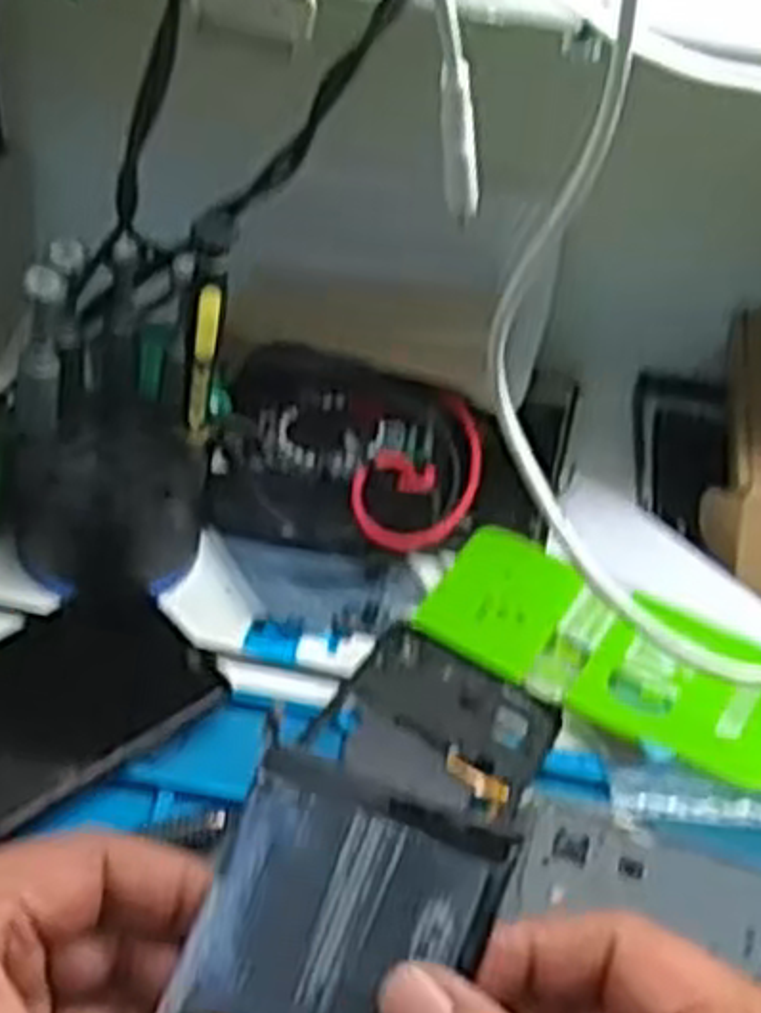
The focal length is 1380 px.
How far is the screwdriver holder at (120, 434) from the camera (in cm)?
55.6
